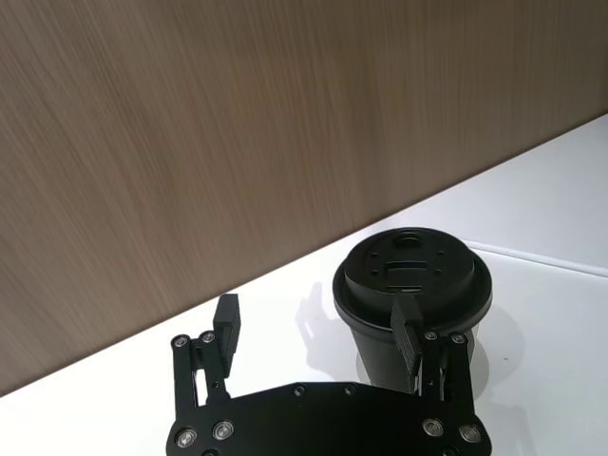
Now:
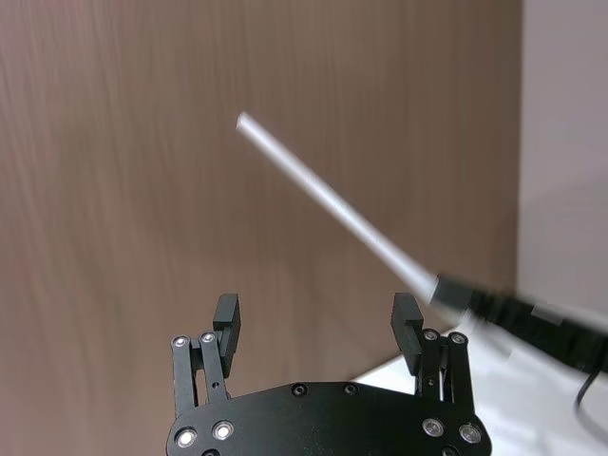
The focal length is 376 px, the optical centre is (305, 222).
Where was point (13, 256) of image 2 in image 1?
[20, 95]
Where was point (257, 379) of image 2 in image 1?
[306, 227]
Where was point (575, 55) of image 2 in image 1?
out of view
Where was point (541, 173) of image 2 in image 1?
out of view
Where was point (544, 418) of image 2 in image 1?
out of view
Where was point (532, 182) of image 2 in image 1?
out of view
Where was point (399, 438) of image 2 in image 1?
on the gripper
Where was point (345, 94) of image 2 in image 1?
out of view
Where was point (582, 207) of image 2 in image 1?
out of view
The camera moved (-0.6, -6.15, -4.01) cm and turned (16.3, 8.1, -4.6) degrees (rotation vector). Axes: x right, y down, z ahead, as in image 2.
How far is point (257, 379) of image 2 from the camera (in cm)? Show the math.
Match in image 1: (306, 227)
Lens distortion: small
With the camera's turn undone = (306, 227) rotated by (-16.3, -8.1, 4.6) degrees = (246, 336)
Disparity in y = 336 − 379 = -43 px
Pixels from centre = 336 − 222 = 114 px
Depth = (focal length × move down − pixels from centre × move ahead) / disparity = (376 × (-6.15) − 114 × (-4.01)) / (-43) = (-2312.4 − (-457.14)) / (-43) = -1855.26 / (-43) = 43.1 cm
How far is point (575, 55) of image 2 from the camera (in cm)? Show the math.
Match in image 1: out of view, so can't triangulate
Depth by eye ≈ 51.5 cm
